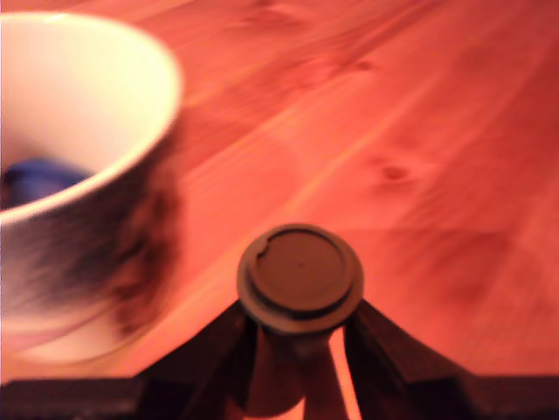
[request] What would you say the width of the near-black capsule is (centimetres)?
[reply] 3.3 centimeters.
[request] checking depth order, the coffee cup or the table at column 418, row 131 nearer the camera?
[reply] The coffee cup.
